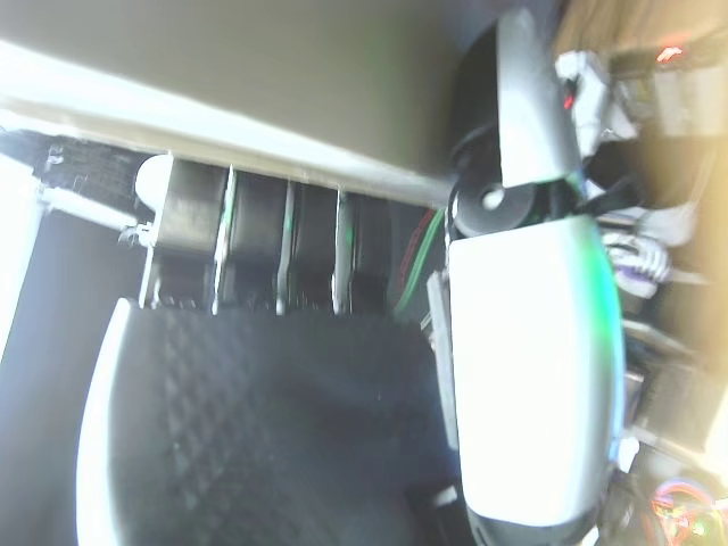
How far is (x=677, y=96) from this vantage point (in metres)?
0.61

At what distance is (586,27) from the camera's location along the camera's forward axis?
69.0 cm

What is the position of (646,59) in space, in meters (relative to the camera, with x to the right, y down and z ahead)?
(0.444, -0.397, 0.597)

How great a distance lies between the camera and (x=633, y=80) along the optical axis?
622 mm

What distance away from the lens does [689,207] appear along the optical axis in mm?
935

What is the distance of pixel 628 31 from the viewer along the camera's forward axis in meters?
0.62

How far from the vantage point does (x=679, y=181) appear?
886mm

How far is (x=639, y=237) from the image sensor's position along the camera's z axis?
3.186ft

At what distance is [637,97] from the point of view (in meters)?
0.65

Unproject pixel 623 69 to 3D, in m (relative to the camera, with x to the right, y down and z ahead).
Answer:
(0.422, -0.394, 0.623)

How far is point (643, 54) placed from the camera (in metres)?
0.60
